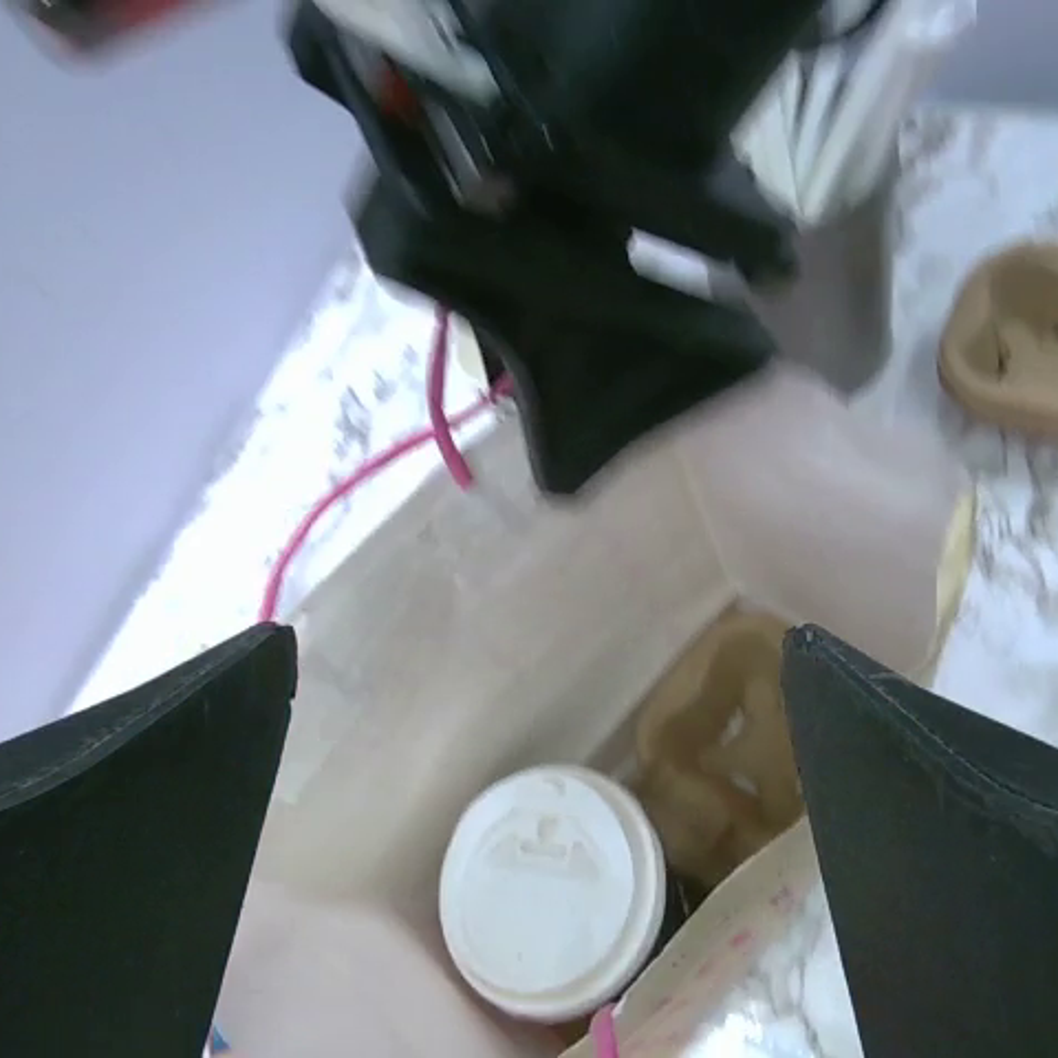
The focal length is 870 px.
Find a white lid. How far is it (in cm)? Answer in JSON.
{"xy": [554, 860], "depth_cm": 32.2}
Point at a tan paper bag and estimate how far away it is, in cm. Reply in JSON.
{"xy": [490, 640], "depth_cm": 31.0}
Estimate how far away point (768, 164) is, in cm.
45.2
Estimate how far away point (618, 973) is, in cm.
30.0
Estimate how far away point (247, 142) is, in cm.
61.6
